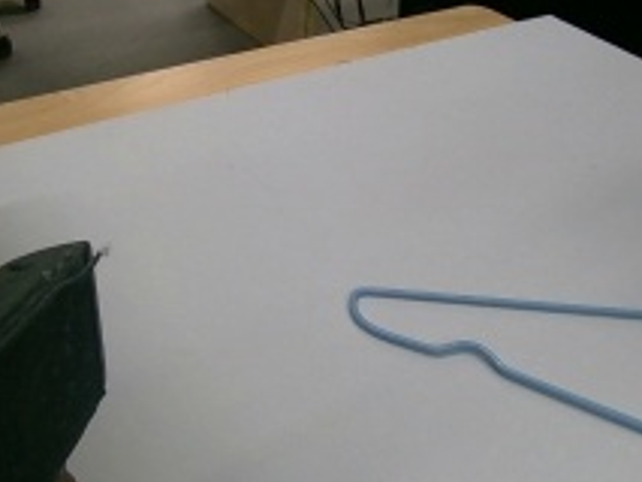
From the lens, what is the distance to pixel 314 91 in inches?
20.90

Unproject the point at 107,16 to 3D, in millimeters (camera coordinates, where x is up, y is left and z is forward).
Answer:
(695, 662, 2009)

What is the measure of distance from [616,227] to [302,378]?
241 mm

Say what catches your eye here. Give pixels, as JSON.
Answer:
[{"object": "hanger", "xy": [522, 375]}]

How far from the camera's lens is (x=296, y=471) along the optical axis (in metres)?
0.276

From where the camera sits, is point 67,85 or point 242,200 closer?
point 242,200

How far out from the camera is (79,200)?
0.401 m

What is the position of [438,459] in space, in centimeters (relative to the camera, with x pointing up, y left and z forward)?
(-9.5, -5.1, 28.6)

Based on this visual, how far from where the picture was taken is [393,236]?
0.400 meters

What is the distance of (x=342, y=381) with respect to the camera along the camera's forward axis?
31.4cm

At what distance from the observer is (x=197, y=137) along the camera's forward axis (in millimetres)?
466

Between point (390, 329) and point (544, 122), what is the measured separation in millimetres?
272

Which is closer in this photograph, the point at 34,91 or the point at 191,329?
the point at 191,329

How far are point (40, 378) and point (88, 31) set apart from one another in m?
2.050

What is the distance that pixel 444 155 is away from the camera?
0.473 metres

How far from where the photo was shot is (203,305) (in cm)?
34.3

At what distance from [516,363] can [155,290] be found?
0.627ft
